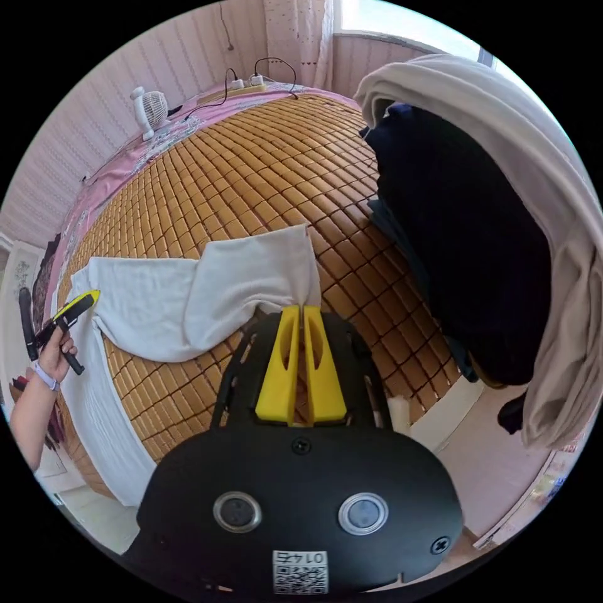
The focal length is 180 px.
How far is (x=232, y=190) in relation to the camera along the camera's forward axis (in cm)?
26.3

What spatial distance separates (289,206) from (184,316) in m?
0.223

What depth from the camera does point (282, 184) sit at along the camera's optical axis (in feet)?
0.842

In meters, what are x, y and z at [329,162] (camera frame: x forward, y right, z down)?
(0.269, 0.052, -0.276)

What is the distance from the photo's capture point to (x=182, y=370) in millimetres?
204

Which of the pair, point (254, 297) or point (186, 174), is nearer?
point (254, 297)

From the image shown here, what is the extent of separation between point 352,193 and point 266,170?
0.547 ft

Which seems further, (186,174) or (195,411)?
(186,174)

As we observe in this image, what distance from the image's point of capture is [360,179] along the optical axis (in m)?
0.256

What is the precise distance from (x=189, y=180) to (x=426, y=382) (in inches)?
22.69

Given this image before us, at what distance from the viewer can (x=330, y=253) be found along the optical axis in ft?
0.736

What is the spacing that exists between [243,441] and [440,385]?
264 millimetres

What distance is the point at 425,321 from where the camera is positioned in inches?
7.98

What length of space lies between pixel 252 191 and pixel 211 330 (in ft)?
0.768

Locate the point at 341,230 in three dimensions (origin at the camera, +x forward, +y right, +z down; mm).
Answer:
(233, 55, -107)

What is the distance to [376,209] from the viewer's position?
0.699 ft

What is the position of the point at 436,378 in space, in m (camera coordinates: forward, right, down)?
(0.188, 0.185, 0.099)

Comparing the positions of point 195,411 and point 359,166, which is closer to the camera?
point 195,411

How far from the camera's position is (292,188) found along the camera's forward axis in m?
0.254

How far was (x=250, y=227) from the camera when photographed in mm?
240

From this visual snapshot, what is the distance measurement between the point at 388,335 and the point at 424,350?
5.9 cm
